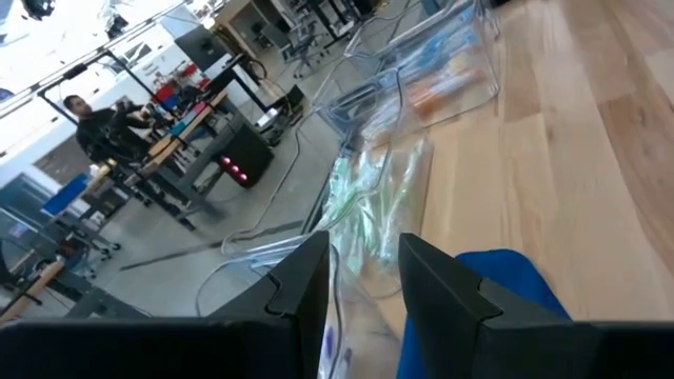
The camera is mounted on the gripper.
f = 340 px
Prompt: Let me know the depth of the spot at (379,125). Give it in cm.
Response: 54.4 cm.

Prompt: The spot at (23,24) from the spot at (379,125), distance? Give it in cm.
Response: 560.6 cm.

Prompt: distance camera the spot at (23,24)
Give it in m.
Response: 4.095 m.

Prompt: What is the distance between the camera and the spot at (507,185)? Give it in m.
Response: 0.316 m.

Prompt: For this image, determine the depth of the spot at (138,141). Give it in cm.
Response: 346.8 cm.

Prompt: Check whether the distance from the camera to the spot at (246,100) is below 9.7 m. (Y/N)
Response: Y.

